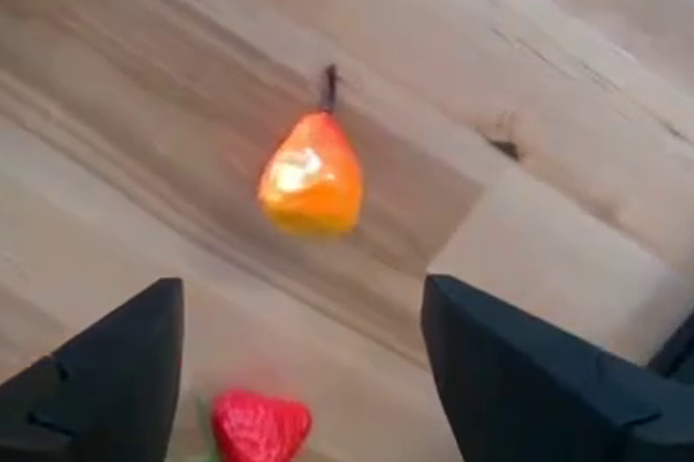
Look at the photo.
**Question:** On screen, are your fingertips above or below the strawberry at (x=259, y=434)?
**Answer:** In the photo, the fingertips are above the strawberry at (x=259, y=434).

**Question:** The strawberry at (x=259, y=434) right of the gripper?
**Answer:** no

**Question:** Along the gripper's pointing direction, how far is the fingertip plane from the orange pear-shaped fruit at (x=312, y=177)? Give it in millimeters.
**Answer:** 70 mm from the fingertips.

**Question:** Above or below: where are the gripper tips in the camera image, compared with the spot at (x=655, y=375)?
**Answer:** In the camera image, the gripper tips are above the spot at (x=655, y=375).

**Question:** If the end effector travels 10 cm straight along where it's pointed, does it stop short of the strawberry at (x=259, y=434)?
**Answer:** no

